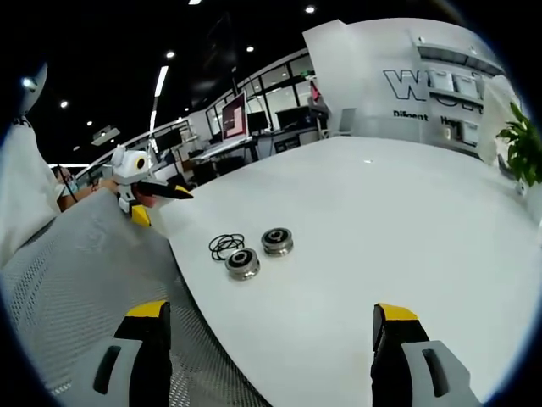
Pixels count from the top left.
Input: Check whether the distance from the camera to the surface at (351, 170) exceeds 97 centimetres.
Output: no
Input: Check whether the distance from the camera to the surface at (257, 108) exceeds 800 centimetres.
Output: no
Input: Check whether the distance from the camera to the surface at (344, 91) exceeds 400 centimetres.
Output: no
